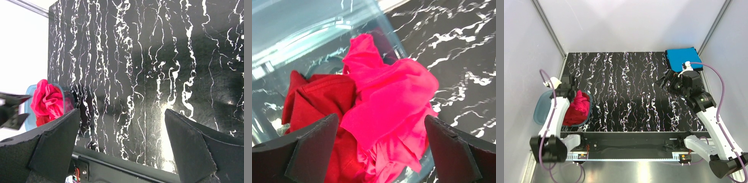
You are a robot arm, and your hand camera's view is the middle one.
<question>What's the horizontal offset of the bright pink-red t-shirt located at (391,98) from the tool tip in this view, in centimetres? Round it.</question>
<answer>right: 1</answer>
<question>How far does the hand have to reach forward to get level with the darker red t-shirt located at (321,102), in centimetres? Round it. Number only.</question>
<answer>6</answer>
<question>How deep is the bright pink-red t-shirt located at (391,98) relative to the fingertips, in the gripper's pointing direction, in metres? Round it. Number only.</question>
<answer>0.05</answer>
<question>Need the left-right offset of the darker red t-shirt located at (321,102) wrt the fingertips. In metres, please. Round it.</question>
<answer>left: 0.08</answer>
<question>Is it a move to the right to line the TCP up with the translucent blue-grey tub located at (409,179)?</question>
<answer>Yep</answer>
